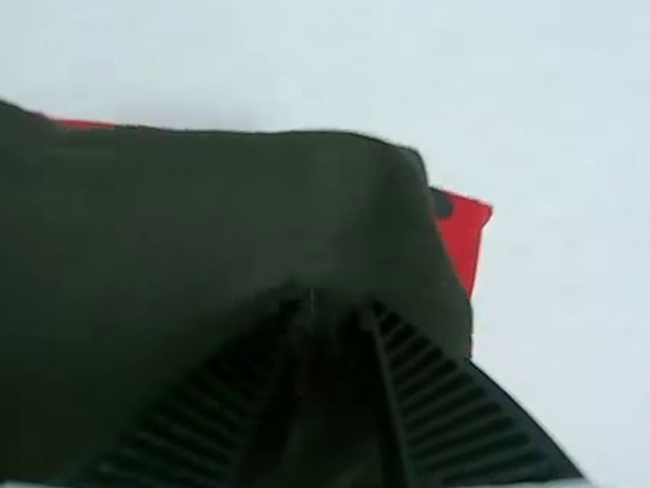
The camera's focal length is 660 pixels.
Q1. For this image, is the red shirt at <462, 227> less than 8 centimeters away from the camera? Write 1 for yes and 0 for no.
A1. 0

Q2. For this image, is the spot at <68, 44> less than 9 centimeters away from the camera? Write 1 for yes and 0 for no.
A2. 0

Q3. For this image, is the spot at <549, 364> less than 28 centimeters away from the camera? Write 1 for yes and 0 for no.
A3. 1

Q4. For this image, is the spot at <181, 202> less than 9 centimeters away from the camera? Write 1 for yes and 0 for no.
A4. 0

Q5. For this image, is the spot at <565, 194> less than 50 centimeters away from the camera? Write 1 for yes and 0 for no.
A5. 1

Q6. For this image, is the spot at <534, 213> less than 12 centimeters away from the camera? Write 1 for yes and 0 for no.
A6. 0

